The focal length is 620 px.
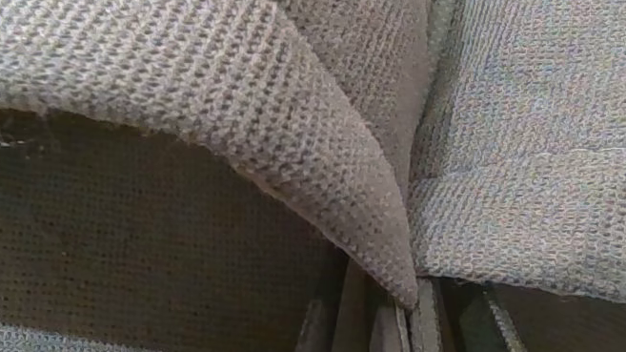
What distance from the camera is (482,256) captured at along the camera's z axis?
4.29 inches

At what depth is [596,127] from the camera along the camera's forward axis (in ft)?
0.38

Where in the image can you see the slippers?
(337, 86)

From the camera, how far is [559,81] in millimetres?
124

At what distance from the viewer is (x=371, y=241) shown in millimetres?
99

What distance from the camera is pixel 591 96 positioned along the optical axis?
4.74 inches

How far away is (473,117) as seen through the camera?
12.6 centimetres

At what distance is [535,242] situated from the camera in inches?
4.18
